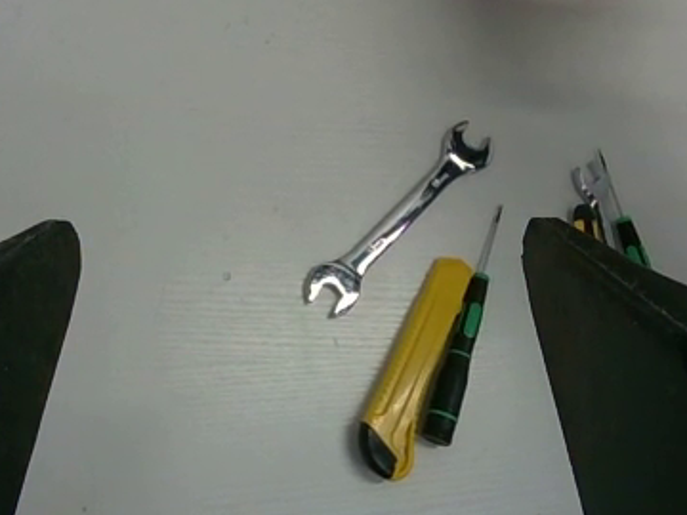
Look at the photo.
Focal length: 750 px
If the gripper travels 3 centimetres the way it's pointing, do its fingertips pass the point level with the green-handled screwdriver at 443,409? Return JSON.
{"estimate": false}
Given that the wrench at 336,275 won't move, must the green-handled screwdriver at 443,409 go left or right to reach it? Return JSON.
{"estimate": "left"}
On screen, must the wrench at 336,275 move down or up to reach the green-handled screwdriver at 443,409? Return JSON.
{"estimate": "down"}
